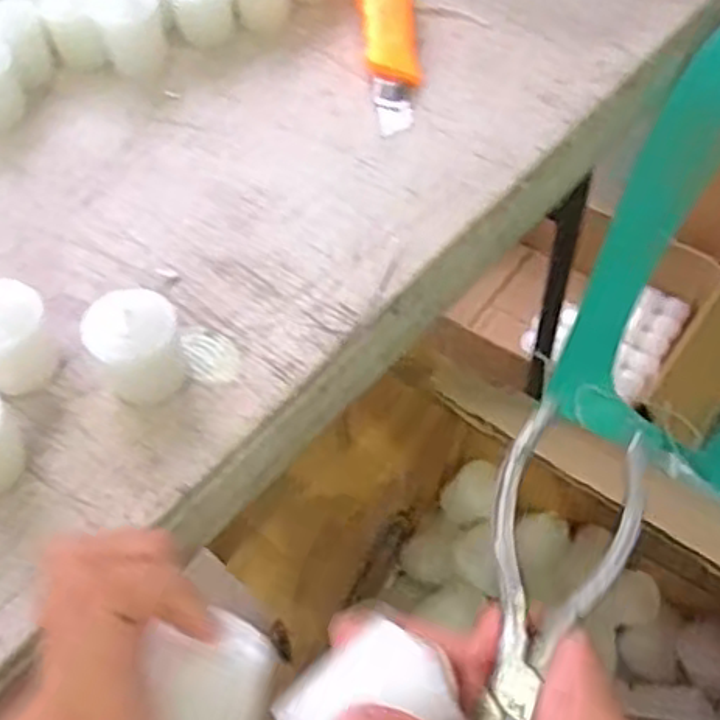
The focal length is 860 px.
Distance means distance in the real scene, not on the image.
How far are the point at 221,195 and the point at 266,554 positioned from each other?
7.58 inches

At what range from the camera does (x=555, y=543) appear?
58.6 cm

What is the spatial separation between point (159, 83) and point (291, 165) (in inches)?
4.72

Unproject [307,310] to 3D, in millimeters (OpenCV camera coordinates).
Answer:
(-26, -24, 416)

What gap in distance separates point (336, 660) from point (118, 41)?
1.283 ft

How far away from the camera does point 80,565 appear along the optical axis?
0.242 m

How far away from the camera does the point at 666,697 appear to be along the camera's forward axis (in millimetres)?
570

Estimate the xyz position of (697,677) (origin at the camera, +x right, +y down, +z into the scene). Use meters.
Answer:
(0.219, 0.206, 0.572)

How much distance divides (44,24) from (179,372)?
0.263 metres

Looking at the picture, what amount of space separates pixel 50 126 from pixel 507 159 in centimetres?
27.2

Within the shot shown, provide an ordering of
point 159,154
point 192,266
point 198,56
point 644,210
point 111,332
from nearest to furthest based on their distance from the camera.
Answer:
1. point 111,332
2. point 192,266
3. point 159,154
4. point 198,56
5. point 644,210

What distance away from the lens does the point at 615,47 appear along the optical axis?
1.721ft

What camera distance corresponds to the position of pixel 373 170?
0.470 m

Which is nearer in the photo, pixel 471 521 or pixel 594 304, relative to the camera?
pixel 471 521

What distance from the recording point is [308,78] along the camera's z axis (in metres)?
0.521

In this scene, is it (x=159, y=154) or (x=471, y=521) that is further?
(x=471, y=521)

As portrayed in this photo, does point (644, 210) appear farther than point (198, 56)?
Yes

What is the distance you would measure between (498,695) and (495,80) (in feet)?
1.197

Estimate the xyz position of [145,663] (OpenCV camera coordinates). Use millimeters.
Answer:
(-57, 81, 233)

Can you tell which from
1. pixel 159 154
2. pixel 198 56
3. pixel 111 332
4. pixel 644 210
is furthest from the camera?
pixel 644 210

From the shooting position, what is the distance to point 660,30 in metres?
0.534

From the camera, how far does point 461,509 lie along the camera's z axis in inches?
23.42

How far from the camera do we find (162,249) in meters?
0.442
